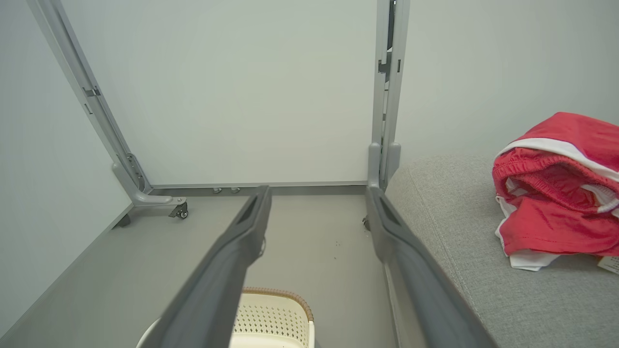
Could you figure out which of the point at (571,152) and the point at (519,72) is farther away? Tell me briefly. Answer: The point at (519,72), I'd say.
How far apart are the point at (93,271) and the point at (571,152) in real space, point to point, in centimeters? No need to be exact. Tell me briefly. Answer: Around 117 centimetres, point to point.
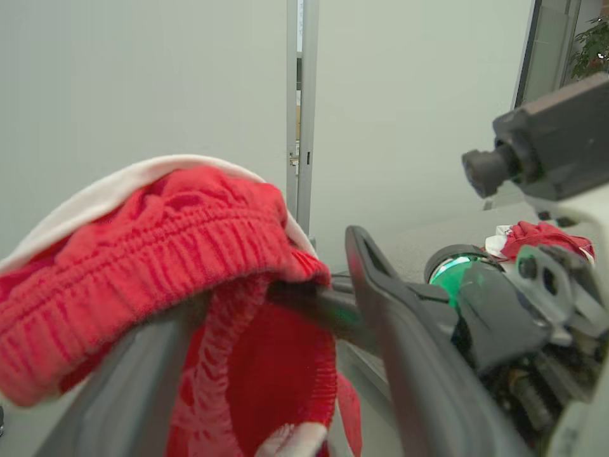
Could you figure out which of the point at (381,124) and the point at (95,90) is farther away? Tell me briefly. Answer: The point at (381,124), I'd say.
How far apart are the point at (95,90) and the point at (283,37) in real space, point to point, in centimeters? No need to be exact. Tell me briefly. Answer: Around 44 centimetres, point to point.
